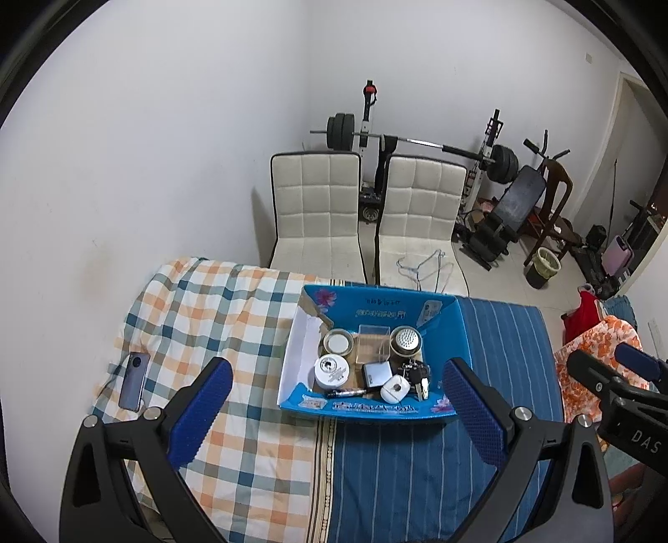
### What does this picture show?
A gripper's view of a cloth-covered table holding a blue box of small items and a phone, with two white chairs and exercise equipment behind it.

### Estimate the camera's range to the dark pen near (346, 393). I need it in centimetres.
Approximately 44.8 cm

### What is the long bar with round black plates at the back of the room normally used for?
It is normally used for lifting weights as exercise.

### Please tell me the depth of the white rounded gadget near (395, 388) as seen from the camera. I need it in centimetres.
Approximately 43.1 cm

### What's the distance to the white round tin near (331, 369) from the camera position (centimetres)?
Approximately 46.1 cm

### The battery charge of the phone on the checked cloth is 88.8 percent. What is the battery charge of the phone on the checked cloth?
The phone's battery charge is 88.8 percent.

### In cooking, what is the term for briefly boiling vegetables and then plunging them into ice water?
It is called blanching.

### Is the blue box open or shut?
The blue box is open.

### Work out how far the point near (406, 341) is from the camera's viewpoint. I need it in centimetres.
Approximately 48.0 cm

